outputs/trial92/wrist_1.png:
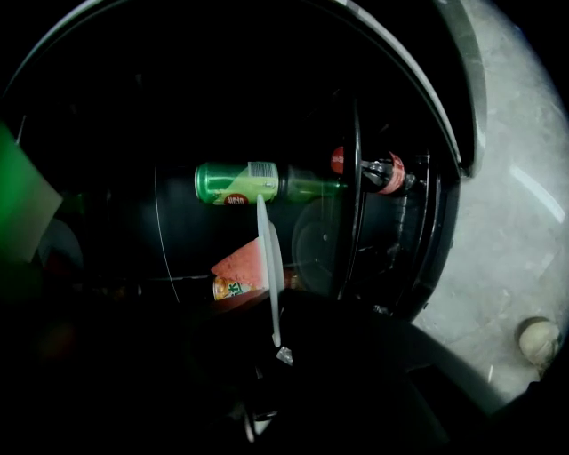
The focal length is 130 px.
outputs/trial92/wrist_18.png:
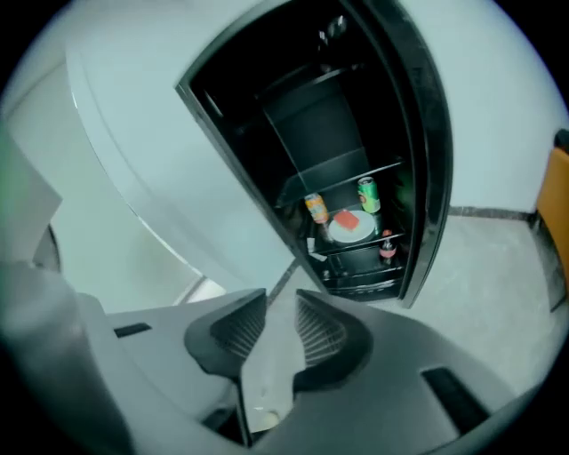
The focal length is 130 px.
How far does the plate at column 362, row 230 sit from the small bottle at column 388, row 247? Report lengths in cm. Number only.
12.2

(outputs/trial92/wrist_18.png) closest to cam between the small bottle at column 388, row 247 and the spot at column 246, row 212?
small bottle at column 388, row 247

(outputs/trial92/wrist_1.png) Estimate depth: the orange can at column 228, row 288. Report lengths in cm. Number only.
21.6

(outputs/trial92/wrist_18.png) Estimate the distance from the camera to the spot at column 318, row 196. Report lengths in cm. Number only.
47.7

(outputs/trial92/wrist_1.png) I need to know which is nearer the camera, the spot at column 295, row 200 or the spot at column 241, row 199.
spot at column 241, row 199

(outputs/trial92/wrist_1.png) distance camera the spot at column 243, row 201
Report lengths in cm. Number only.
17.9

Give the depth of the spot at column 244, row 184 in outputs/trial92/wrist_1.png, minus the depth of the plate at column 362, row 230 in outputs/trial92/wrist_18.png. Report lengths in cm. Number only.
-21.8

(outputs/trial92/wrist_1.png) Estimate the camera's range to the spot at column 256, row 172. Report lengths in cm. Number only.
17.0

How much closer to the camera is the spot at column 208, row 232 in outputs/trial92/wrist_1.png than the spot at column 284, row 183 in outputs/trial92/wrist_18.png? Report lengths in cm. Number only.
12.1

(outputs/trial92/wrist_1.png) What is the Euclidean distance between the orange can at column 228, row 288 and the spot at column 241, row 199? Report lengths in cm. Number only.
15.8

